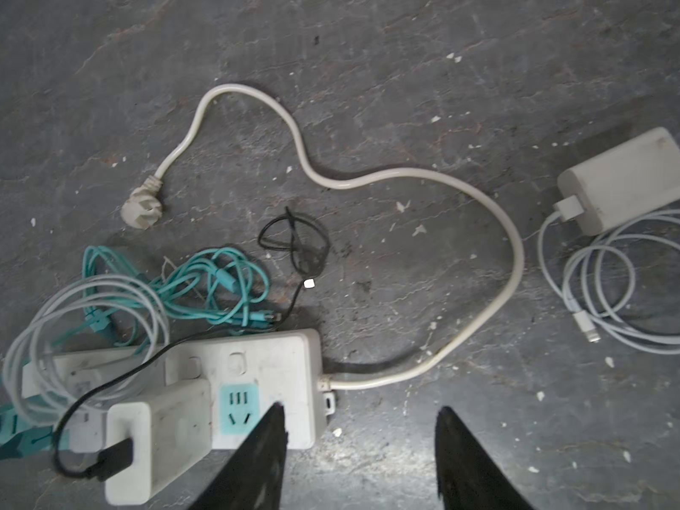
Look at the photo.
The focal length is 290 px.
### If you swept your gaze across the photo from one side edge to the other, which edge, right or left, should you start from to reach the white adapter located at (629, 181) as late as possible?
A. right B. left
B

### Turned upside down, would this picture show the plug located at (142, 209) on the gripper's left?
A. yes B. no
B

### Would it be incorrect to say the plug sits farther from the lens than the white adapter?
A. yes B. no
B

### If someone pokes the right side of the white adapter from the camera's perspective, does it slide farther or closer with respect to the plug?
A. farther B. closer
B

